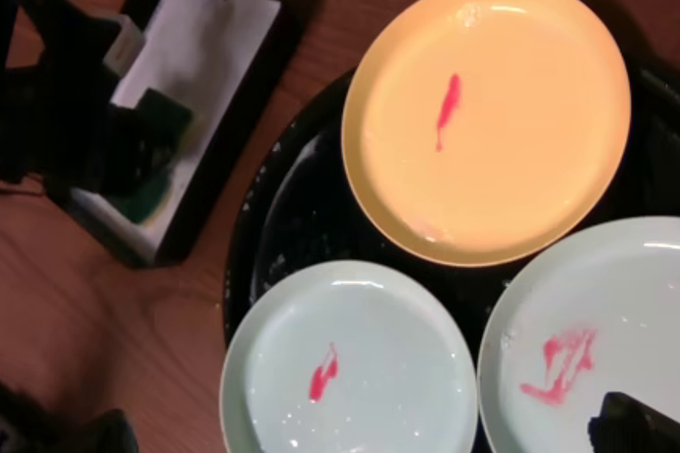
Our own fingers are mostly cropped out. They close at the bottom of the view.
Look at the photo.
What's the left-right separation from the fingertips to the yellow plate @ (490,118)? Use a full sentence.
To line the gripper up with the yellow plate @ (490,118), it needs to move 0.090 m right.
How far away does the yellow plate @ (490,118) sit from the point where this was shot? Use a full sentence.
From where the picture was taken, the yellow plate @ (490,118) is about 0.337 m away.
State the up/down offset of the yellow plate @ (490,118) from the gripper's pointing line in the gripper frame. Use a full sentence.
From the hand camera's perspective, the yellow plate @ (490,118) is offset from the gripper centerline by 0.015 m up.
